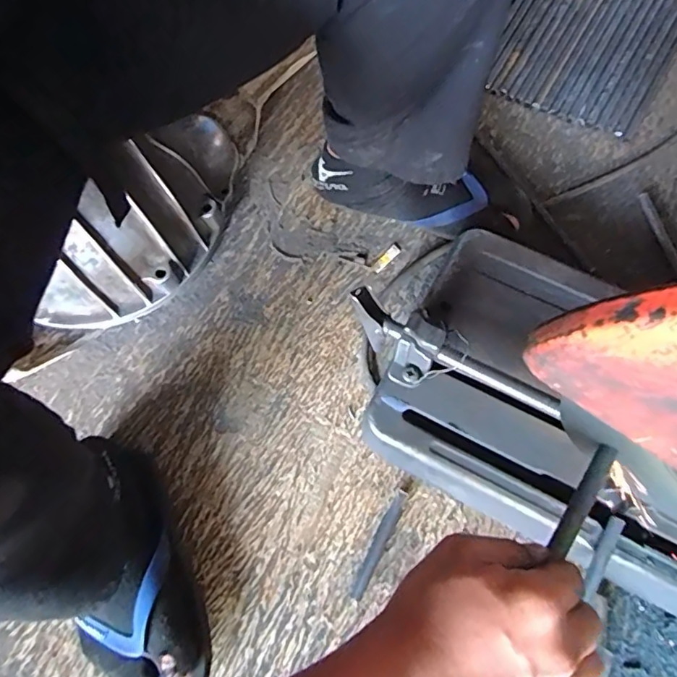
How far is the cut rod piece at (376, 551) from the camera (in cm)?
52.4
